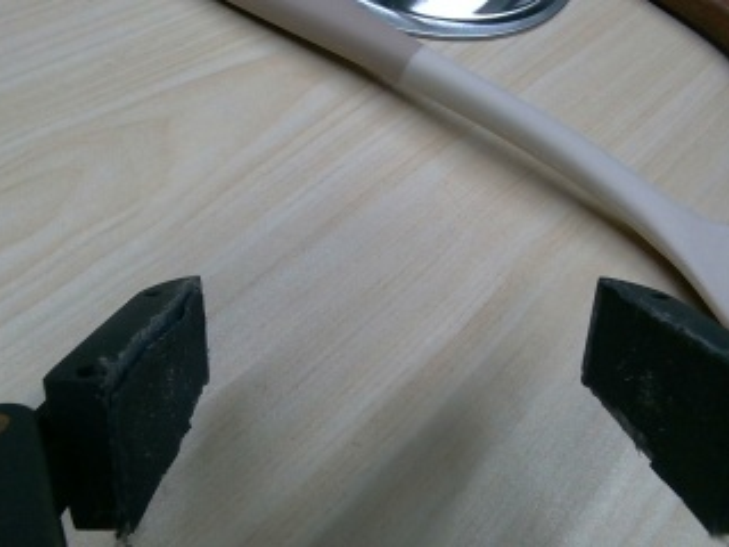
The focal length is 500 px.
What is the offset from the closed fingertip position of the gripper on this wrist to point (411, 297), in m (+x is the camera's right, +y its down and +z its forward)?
(0.006, -0.001, 0.022)

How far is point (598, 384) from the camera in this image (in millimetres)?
94

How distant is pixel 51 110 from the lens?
0.491ft

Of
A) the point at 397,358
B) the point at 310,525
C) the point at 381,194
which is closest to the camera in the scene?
the point at 310,525

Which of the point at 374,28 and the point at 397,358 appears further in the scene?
the point at 374,28

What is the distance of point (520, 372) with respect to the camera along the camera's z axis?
0.130 meters

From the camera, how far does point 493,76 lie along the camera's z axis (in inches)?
7.35

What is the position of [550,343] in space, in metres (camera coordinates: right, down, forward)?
(0.050, 0.019, 0.135)

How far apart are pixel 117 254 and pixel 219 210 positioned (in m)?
0.030

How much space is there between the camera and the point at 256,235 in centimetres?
13.8

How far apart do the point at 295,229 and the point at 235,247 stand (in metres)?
0.017

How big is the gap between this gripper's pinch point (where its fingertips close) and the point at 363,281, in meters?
0.024

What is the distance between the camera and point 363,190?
0.152 m

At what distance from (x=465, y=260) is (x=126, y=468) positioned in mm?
105

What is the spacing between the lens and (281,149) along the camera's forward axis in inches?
6.09

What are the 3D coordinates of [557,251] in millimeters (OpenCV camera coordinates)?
(58, -7, 150)

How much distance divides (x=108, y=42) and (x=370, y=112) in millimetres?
93

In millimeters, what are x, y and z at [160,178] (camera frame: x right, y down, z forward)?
(-60, -28, 143)

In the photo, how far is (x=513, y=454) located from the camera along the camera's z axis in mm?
119

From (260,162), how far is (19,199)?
6.7cm

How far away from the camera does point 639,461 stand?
4.83 inches

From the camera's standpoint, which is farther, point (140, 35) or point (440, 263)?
point (140, 35)

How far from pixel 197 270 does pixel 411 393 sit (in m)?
0.064

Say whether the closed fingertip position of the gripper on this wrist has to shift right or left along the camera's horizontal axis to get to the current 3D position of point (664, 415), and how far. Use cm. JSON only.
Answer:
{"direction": "right", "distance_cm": 4.0}

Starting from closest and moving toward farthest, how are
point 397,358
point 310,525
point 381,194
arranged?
point 310,525, point 397,358, point 381,194

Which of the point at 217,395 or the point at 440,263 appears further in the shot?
the point at 440,263

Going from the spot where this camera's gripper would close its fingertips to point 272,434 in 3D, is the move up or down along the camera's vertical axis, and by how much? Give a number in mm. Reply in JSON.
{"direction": "down", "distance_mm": 30}
